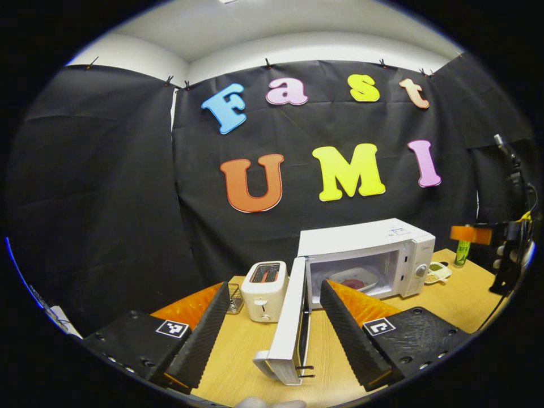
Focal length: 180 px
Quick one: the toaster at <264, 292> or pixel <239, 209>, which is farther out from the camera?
Pixel <239, 209>.

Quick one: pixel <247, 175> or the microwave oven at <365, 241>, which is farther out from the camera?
Pixel <247, 175>.

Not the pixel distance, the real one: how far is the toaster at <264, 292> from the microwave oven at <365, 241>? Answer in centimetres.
Roughly 30 cm.

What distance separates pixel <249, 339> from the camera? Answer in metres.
Roughly 0.35 m.

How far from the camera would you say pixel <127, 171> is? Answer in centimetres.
Roughly 57 cm.

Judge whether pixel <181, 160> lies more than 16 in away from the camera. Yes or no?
Yes.

